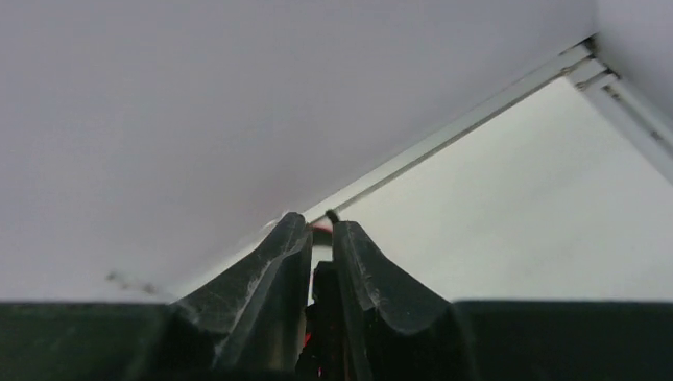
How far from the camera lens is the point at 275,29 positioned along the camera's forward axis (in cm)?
39.8

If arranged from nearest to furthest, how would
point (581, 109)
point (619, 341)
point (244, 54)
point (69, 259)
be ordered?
1. point (619, 341)
2. point (244, 54)
3. point (581, 109)
4. point (69, 259)

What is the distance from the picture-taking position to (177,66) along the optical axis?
1.292 feet

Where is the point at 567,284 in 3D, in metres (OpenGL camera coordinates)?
(0.230, -0.093, -0.457)

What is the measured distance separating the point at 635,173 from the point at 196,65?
448 mm

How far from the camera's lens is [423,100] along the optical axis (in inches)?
21.39

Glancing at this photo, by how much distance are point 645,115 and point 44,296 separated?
77.5 centimetres

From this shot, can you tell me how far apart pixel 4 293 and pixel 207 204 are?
286 millimetres

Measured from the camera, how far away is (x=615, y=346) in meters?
0.032

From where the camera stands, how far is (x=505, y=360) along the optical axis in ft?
0.103

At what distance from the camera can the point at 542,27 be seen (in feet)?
1.680

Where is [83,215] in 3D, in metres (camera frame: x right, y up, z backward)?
(-0.285, -0.028, -0.505)

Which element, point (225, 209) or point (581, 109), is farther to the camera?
point (225, 209)

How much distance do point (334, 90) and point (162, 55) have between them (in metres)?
0.179

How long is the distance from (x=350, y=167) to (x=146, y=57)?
0.986 ft

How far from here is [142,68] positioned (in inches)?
15.10

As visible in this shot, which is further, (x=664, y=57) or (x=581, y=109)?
(x=581, y=109)

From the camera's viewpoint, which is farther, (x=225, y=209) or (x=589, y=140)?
(x=225, y=209)

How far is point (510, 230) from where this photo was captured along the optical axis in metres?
0.503

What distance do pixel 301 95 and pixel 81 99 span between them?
0.205 meters

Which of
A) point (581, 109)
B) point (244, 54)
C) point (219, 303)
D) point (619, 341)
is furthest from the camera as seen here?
point (581, 109)

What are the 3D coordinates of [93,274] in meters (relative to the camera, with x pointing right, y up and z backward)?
(-0.325, -0.111, -0.600)

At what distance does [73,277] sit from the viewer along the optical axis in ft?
1.936
